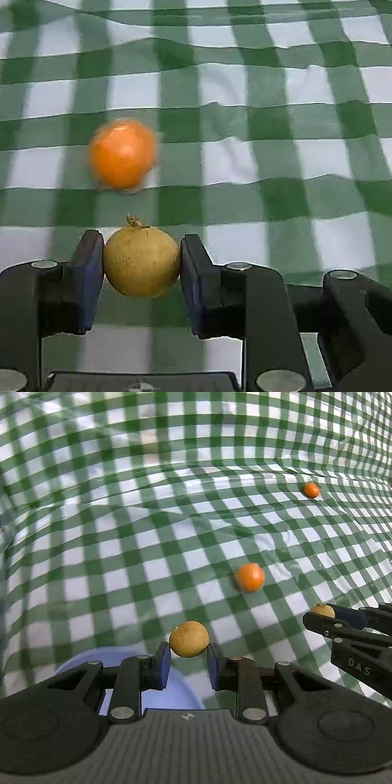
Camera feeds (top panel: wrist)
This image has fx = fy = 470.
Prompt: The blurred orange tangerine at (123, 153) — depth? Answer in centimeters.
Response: 25 cm.

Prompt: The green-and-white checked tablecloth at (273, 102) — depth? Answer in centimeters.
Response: 29 cm.

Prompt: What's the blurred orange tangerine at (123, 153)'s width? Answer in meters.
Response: 0.04 m.

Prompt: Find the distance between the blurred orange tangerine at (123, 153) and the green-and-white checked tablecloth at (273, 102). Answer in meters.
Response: 0.11 m.

